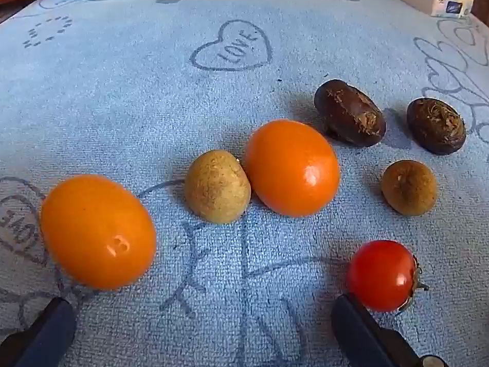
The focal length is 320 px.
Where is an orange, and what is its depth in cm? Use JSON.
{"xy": [289, 163], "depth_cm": 11.2}
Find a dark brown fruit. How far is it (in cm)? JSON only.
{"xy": [352, 119], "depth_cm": 13.3}
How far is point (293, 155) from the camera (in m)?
0.113
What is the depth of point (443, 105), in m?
0.144
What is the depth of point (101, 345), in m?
0.100
